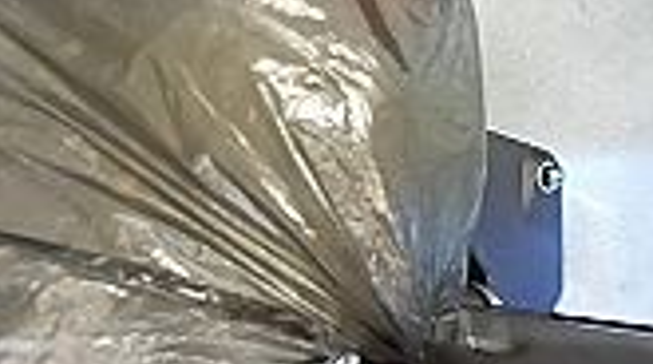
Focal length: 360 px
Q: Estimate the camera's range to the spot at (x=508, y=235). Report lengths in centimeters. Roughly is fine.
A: Roughly 60 cm
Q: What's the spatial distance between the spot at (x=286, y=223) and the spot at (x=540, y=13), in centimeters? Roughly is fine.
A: Roughly 124 cm
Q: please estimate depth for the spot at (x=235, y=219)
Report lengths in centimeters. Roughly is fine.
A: Roughly 12 cm
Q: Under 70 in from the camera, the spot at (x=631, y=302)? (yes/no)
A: Yes
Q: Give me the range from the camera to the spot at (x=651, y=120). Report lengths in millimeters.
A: Roughly 1270 mm
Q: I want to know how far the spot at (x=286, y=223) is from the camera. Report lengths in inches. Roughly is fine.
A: Roughly 5 in
